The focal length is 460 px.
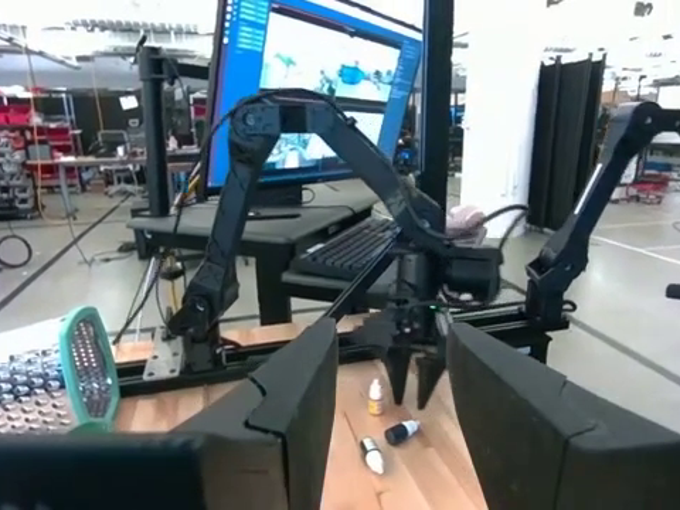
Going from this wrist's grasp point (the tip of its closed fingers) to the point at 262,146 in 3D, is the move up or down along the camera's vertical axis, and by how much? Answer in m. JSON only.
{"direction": "up", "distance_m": 0.156}

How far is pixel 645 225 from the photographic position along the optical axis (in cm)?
494.2

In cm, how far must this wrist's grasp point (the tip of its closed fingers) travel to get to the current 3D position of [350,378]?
60.3

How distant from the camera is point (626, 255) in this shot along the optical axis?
156.34 inches

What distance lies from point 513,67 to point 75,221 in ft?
15.057

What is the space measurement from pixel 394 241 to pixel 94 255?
4000 mm

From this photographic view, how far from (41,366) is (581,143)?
387.8cm

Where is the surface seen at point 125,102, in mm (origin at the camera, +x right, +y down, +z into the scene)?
(-2334, -1658, 5036)

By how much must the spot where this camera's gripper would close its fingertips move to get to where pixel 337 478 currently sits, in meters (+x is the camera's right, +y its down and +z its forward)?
(-0.015, 0.222, 0.385)

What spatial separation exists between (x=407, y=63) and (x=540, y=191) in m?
3.015

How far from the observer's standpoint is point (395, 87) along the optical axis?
1.266 metres

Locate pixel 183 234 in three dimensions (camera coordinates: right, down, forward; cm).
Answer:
(-34.8, -4.6, 102.9)

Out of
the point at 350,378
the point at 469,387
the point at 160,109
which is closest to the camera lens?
the point at 469,387

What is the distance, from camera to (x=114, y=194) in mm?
5521

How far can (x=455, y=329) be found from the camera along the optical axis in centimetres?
10.1

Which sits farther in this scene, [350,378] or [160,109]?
[160,109]

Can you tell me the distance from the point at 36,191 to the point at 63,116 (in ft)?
2.798

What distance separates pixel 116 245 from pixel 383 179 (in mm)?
4233

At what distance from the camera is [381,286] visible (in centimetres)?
87.0

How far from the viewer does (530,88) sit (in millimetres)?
3618

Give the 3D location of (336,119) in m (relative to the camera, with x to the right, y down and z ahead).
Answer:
(-0.004, -0.167, 0.570)

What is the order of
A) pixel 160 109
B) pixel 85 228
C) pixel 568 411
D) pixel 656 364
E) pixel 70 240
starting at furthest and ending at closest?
pixel 85 228
pixel 70 240
pixel 656 364
pixel 160 109
pixel 568 411

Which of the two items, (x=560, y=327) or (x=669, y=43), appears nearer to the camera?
(x=560, y=327)

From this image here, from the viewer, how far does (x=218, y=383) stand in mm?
680

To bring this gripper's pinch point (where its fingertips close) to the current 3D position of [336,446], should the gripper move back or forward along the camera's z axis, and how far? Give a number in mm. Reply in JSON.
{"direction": "forward", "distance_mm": 433}

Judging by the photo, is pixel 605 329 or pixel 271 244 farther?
pixel 605 329

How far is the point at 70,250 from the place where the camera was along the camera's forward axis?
4.139 meters
